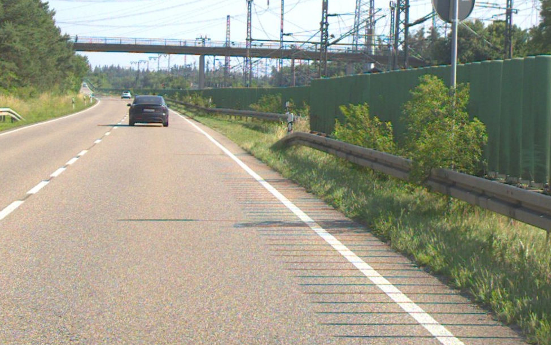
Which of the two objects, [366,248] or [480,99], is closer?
[366,248]

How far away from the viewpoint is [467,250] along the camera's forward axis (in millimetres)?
17476

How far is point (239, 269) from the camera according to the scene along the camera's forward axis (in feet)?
55.2

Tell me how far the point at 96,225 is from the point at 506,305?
8.95 meters

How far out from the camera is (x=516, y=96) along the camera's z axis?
68.2ft

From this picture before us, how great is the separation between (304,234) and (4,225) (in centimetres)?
342

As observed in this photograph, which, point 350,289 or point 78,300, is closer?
point 78,300

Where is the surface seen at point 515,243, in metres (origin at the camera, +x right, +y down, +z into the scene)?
(2.16, 0.63, 17.57)

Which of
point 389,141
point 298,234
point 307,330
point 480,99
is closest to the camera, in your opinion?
point 307,330

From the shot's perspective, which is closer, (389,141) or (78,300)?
(78,300)

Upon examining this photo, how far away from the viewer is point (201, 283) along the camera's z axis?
15571 millimetres

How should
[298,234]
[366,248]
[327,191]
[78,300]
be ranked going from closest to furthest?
1. [78,300]
2. [366,248]
3. [298,234]
4. [327,191]

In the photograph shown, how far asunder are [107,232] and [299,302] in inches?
272

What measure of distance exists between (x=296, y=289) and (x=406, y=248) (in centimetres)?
433

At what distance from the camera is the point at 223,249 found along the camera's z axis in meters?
18.8

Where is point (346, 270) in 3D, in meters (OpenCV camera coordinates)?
(0.62, 0.84, 16.94)

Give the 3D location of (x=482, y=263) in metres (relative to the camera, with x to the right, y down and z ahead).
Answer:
(1.74, 0.76, 16.36)

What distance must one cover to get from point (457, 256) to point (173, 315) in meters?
4.43

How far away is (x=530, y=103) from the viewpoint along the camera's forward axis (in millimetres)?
19569

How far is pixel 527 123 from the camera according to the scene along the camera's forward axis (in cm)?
1972

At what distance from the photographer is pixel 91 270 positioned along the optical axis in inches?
652

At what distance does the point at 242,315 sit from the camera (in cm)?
1343

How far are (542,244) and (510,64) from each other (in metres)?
3.66
